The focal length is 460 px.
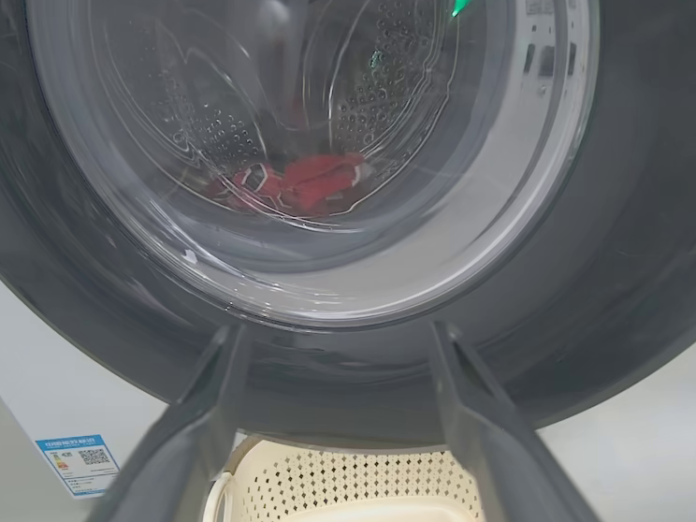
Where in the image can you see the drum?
(386, 96)

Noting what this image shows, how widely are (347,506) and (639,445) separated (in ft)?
1.262

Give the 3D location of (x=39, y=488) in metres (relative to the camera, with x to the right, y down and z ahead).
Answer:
(-0.370, 0.274, 0.509)

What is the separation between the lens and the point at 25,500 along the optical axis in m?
0.496

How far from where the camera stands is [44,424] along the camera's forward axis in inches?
16.23

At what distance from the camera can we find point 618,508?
0.506m

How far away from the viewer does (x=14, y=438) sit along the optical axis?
1.851 ft

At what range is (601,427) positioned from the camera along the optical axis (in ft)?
1.970

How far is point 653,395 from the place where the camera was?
2.117 feet

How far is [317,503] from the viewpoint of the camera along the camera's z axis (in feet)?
1.550

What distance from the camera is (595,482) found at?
0.532m

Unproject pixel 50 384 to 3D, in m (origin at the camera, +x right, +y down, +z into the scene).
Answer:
(-0.266, 0.110, 0.389)
